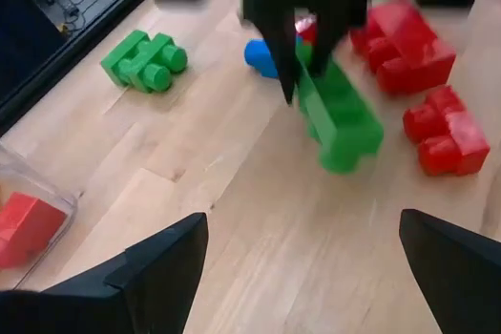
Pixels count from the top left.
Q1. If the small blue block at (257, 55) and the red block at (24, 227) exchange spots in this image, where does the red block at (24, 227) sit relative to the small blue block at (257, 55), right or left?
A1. right

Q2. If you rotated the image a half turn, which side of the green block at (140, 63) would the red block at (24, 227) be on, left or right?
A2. right

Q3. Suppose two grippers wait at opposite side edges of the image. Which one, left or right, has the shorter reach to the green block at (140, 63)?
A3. left

